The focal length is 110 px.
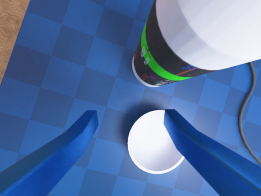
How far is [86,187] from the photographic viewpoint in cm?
15.0

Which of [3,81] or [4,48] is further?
[4,48]

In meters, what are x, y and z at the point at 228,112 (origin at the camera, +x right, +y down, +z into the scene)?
(0.162, 0.023, 0.175)

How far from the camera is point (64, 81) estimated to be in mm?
146

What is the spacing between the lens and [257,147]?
0.182 m

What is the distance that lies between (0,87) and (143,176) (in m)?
0.231

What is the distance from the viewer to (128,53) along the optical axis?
0.156 meters

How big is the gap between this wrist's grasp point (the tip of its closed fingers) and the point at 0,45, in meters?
0.562

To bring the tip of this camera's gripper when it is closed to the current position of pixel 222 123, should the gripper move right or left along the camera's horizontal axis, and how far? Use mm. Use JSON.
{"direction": "right", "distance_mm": 152}

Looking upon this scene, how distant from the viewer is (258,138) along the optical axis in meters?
0.182

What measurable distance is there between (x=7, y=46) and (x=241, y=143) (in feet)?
2.377

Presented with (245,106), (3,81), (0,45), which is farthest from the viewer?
(0,45)

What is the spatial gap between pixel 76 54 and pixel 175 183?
9.61 inches

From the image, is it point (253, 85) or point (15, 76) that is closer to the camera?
point (15, 76)

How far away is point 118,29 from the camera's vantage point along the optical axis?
0.504ft

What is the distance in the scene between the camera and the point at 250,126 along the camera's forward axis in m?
0.180

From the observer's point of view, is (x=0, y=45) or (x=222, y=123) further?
(x=0, y=45)

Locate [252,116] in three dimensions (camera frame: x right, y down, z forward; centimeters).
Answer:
(20.9, 3.2, 18.0)

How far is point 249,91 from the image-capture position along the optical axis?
0.176m

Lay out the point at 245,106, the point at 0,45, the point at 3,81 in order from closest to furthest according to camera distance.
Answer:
the point at 3,81 → the point at 245,106 → the point at 0,45

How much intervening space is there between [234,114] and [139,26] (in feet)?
0.690

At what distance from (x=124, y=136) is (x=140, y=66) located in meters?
0.102

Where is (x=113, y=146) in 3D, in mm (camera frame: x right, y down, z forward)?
(-24, 71, 154)

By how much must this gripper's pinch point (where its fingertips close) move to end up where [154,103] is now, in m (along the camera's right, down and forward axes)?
(0.037, -0.010, 0.063)

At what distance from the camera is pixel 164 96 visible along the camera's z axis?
0.532ft

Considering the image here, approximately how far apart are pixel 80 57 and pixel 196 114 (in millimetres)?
196
